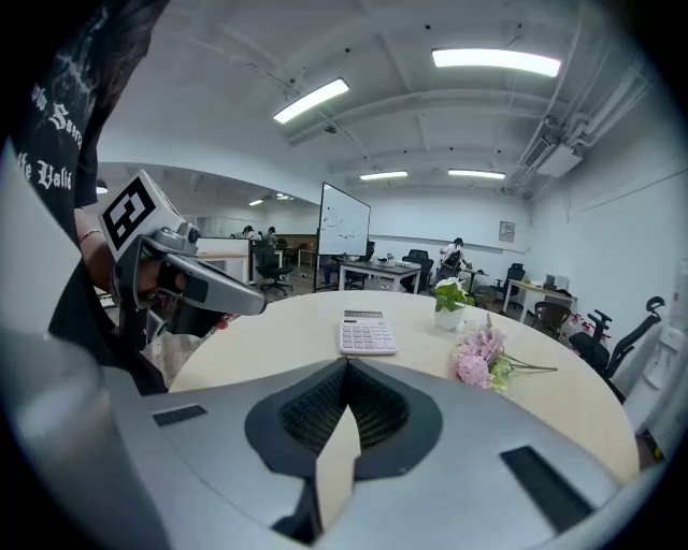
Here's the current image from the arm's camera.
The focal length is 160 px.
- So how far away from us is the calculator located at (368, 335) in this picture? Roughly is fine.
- 0.3 m
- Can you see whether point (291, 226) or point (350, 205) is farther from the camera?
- point (291, 226)
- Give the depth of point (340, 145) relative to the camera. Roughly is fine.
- 3.4 m
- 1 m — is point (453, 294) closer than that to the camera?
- yes
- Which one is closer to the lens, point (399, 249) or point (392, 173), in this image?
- point (392, 173)
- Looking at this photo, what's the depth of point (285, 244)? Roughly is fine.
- 5.4 m
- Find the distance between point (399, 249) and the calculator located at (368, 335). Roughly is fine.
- 5.0 m
